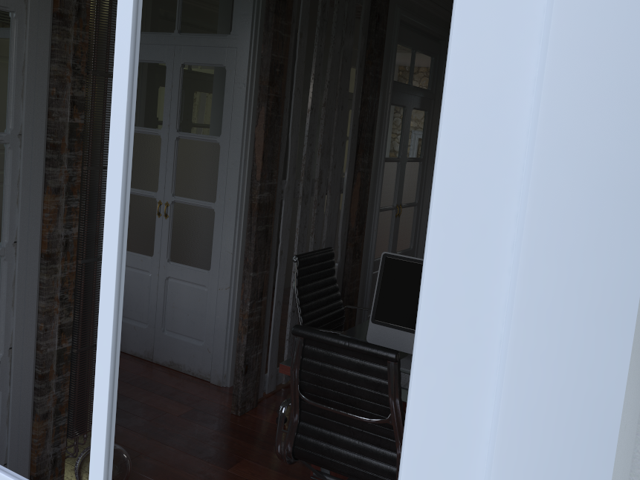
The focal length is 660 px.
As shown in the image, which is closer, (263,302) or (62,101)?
(62,101)

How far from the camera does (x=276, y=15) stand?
359 centimetres

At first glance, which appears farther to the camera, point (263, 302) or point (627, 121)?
point (263, 302)

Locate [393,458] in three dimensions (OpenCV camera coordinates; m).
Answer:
(0.27, 0.80, 2.45)

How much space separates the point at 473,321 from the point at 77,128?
2624mm

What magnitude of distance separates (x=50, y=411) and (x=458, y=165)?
2.89 meters

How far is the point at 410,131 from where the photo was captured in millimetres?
5677

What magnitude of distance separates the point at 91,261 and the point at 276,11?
170cm

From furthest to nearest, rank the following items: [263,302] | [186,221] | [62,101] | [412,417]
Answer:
[186,221], [263,302], [62,101], [412,417]

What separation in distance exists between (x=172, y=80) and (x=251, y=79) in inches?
25.1

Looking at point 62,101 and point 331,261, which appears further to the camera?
point 331,261

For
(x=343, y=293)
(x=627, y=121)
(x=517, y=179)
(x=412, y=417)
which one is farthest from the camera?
(x=343, y=293)

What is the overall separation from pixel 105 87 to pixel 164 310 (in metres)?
2.15

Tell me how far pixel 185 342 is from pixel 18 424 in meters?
1.78

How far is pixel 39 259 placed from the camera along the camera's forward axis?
8.87ft

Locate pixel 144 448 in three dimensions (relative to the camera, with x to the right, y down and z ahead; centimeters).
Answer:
(-91, 108, 353)

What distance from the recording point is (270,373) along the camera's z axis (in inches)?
169

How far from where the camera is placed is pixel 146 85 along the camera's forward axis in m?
4.48

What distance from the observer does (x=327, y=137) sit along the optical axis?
4.40 meters

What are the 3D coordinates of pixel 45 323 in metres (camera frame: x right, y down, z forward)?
(-1.12, 0.34, 2.76)

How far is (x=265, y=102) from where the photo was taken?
366 cm

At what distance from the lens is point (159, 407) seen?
4013 mm

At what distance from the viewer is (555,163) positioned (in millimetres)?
322
